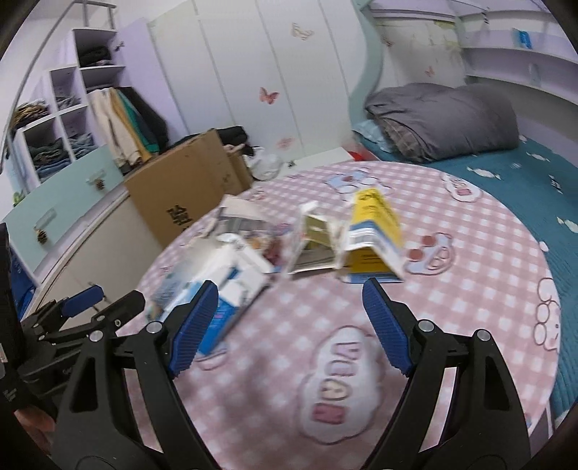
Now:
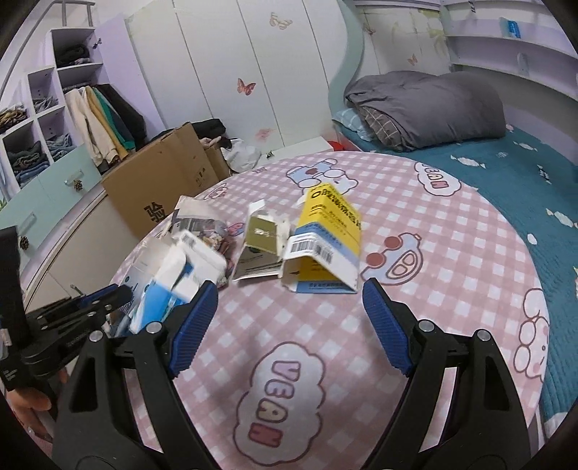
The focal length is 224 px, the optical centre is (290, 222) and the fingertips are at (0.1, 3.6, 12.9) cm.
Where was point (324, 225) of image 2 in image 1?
[377, 223]
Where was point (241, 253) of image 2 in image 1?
[300, 247]
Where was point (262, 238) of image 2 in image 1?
[318, 234]
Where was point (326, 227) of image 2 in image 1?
[379, 225]
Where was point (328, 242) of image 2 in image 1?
[382, 237]
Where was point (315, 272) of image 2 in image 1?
[365, 265]
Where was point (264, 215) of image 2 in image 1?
[315, 215]
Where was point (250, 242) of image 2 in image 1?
[311, 236]
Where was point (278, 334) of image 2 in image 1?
[336, 320]
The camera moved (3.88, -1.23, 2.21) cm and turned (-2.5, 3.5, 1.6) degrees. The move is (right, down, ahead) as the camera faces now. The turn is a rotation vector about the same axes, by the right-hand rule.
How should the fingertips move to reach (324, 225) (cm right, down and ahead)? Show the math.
In image 1: (377, 223)
Lens distortion: too large to triangulate
Depth by eye ~ 17.0 cm
Right of the camera = (x - centre x) * depth / focal length = (324 - 290) * 17.0 / 224 = 2.6 cm
Down from the camera = (y - centre y) * depth / focal length = (225 - 222) * 17.0 / 224 = 0.2 cm
Offset = (right, down, depth) - fingertips = (2.6, 0.2, 17.0) - (0.1, 3.6, 12.9) = (2.5, -3.4, 4.1) cm
If I closed now, would that point be between the fingertips? no
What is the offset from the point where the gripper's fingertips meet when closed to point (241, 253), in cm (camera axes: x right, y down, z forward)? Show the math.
In image 1: (300, 247)
Lens distortion: small
Without the rotation = (300, 247) rotated by (2.5, -3.5, -1.6) degrees = (287, 237)
Disparity in x = 287 - 241 = 46 px
Pixels from centre = 287 - 290 = -3 px
Depth = (focal length * move right - pixels from centre * move ahead) / disparity = (224 * 3.88 - (-3) * 2.21) / 46 = (869.12 - (-6.63)) / 46 = 875.75 / 46 = 19.0 cm
Right of the camera ~ -4.3 cm
Down from the camera ~ 2.7 cm
Offset = (right, down, depth) - fingertips = (-4.3, 2.7, 19.0) - (0.1, 3.6, 12.9) = (-4.4, -0.9, 6.1) cm
If I closed now, would that point be between the fingertips? no
